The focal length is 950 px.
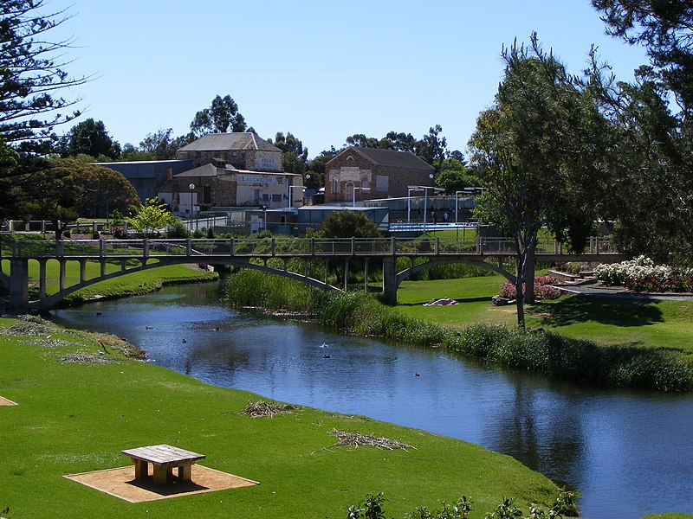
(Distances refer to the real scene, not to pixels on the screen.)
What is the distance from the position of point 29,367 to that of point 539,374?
54.2 feet

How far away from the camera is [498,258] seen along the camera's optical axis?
4800 centimetres

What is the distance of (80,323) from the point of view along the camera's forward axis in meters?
43.2

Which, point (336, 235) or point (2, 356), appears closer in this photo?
point (2, 356)

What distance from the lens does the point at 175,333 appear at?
41.1m

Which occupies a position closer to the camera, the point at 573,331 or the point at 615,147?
the point at 615,147

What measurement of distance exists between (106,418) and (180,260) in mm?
26433

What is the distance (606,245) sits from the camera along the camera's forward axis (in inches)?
1879

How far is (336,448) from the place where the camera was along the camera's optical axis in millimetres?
17828

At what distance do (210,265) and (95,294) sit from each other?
62.4ft

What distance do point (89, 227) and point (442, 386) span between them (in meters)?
47.4

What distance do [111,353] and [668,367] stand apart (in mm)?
17716

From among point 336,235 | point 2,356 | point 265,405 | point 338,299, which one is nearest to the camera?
point 265,405

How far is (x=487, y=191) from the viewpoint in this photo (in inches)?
1575

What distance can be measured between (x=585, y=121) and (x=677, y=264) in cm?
256

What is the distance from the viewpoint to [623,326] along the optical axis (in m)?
36.2

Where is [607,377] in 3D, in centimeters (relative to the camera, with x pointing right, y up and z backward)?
(828, -375, -2998)

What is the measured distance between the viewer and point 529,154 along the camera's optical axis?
1588cm

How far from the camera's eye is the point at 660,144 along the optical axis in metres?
13.6

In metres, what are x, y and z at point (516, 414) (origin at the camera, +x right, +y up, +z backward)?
(4.59, -4.19, -25.50)

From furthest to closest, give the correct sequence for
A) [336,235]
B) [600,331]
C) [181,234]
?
[181,234] → [336,235] → [600,331]

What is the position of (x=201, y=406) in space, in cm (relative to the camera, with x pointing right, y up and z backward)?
(-329, -335, -2144)
